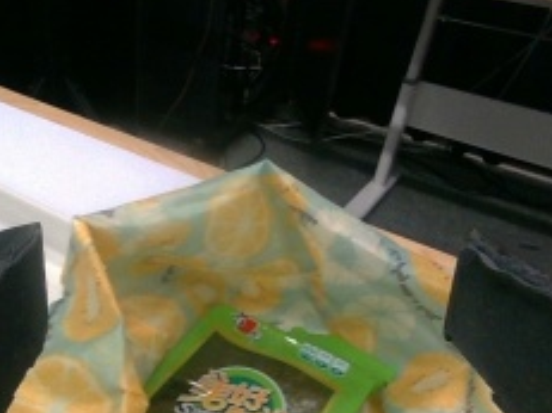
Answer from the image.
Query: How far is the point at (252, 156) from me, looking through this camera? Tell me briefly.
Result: The distance between the lens and the point at (252, 156) is 193.7 cm.
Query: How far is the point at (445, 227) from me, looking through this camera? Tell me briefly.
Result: The distance between the lens and the point at (445, 227) is 173.4 cm.
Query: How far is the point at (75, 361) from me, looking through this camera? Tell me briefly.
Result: The distance between the lens and the point at (75, 361) is 20.2 cm.
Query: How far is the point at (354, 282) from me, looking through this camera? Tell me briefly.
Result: The distance between the lens and the point at (354, 282) is 28.5 cm.
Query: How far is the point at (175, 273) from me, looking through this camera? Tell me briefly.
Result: The distance between the lens and the point at (175, 273) is 31.5 cm.
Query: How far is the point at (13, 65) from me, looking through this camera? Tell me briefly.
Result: The distance between the lens and the point at (13, 65) is 143.9 cm.
